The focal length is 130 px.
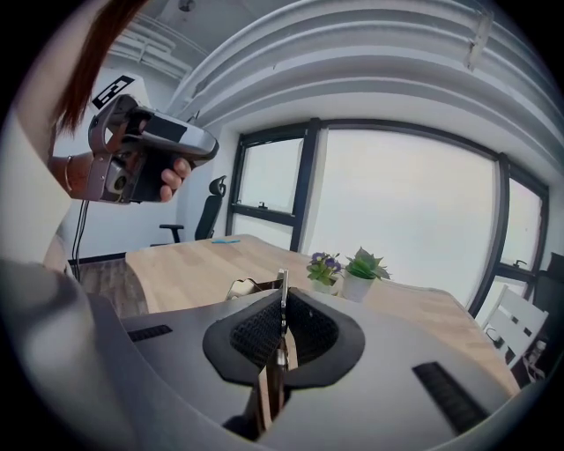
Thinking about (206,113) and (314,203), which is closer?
(314,203)

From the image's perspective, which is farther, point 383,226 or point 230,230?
point 230,230

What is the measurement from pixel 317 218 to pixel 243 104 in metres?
1.33

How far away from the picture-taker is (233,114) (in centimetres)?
109.9

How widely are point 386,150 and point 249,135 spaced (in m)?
1.38

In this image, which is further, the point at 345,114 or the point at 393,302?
the point at 345,114

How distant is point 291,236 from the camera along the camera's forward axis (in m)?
1.17

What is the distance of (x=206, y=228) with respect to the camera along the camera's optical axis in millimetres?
973

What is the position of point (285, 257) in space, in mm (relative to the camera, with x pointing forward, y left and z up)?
(694, 1, -180)

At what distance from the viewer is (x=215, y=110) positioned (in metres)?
1.18

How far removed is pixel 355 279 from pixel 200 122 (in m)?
2.37

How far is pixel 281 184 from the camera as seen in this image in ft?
3.97

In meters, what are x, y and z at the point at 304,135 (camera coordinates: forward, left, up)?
(1.014, -0.165, 0.766)

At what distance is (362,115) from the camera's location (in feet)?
2.48

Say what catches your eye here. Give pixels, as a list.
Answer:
- flat metal blade (285, 283)

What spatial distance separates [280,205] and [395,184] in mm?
961

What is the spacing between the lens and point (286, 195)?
119.2 centimetres

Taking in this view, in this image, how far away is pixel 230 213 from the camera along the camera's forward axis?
1.50 meters
